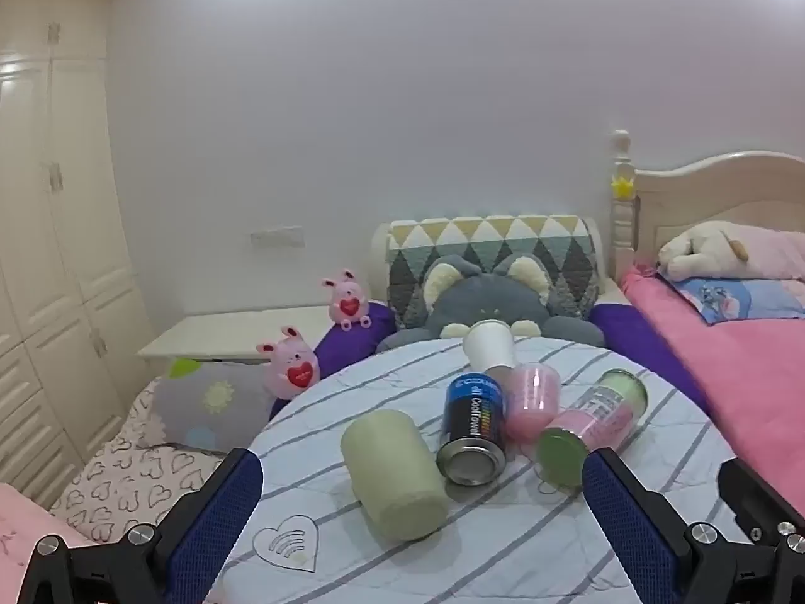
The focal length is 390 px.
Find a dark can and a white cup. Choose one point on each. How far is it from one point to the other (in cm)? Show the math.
Dark can: pixel (471, 455), depth ≈ 32.9 cm
White cup: pixel (489, 344), depth ≈ 48.6 cm
Difference in the image plane ≈ 10.5 cm
Depth difference = 48.6 − 32.9 = 15.7 cm
Distance = √(difference in the image plane² + depth difference²) = √(10.5² + 15.7²) = 18.9 cm
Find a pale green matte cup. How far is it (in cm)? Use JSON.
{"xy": [398, 483], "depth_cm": 28.8}
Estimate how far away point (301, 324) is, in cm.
141.1
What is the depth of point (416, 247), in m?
1.193
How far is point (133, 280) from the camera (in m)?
1.582
